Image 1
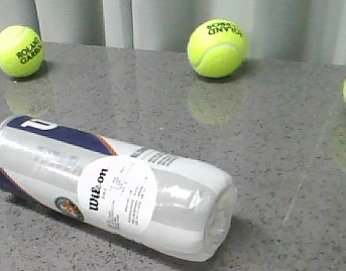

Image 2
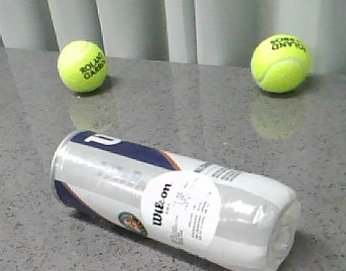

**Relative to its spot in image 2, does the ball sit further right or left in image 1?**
left

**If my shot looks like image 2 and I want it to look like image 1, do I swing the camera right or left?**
right

